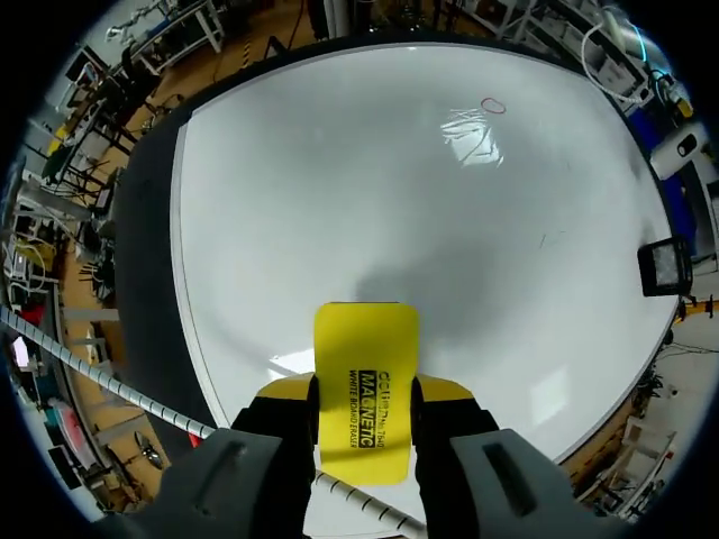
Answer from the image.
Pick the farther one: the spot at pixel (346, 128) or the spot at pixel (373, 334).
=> the spot at pixel (346, 128)
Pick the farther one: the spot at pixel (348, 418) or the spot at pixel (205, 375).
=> the spot at pixel (205, 375)
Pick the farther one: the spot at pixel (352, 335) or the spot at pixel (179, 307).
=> the spot at pixel (179, 307)
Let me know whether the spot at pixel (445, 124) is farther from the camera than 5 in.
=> yes
